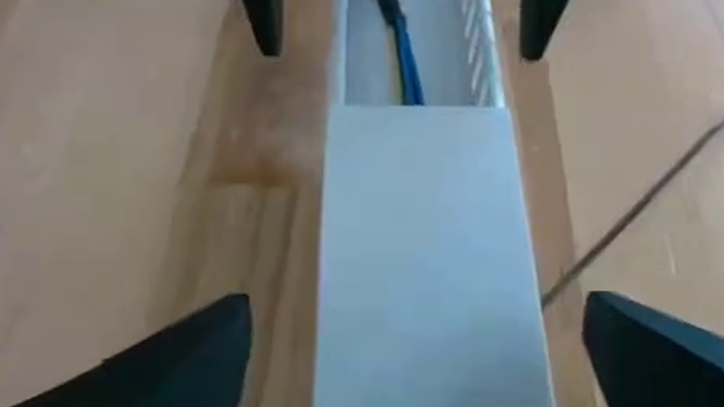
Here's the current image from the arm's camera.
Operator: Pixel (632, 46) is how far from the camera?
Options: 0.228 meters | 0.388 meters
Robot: 0.228 meters
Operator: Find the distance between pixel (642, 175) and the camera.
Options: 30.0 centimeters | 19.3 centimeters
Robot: 19.3 centimeters
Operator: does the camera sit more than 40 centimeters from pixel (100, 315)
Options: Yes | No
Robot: No
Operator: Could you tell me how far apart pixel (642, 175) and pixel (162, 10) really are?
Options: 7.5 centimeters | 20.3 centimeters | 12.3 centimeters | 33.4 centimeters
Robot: 20.3 centimeters
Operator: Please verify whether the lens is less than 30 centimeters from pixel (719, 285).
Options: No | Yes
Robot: Yes
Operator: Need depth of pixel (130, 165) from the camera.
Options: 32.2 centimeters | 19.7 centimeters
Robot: 19.7 centimeters
